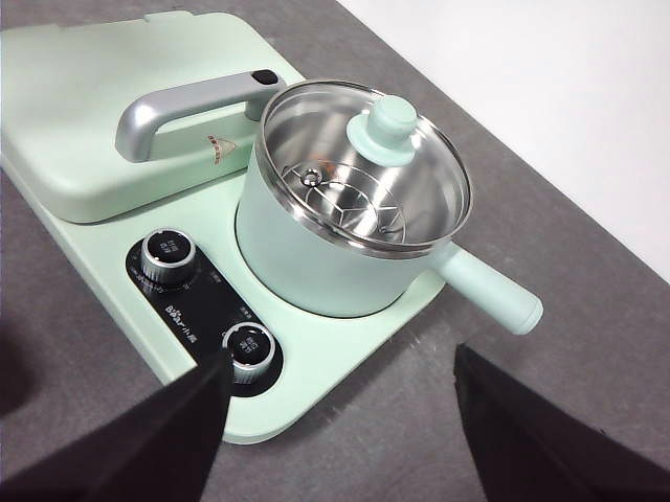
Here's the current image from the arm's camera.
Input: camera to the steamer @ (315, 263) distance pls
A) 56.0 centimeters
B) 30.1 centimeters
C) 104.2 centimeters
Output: B)
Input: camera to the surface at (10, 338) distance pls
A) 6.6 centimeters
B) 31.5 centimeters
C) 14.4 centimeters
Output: B)
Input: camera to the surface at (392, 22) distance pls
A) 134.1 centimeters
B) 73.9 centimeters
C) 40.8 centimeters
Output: B)
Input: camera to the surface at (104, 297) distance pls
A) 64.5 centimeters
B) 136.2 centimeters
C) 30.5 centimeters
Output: C)
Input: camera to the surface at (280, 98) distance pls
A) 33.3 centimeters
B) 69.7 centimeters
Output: A)
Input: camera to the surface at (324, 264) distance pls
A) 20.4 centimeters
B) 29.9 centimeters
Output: B)
